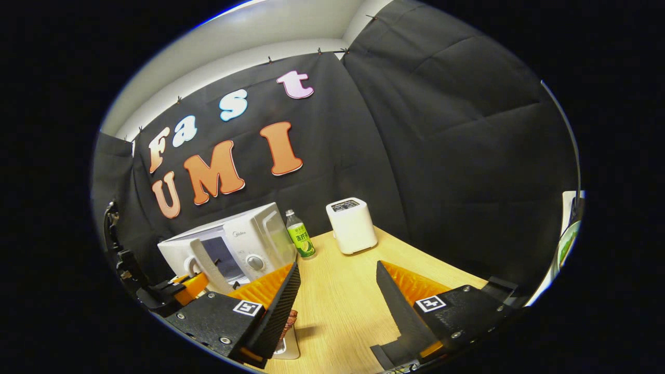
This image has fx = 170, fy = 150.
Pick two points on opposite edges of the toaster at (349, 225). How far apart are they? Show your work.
Real span ≈ 12.6 cm
Edges: (333, 231), (371, 219)
Span in pixels = sqrt((371 - 333)^2 + (231 - 219)^2) = 40 px
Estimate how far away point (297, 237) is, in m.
0.55
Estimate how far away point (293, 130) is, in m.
0.79
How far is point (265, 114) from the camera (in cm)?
75.9
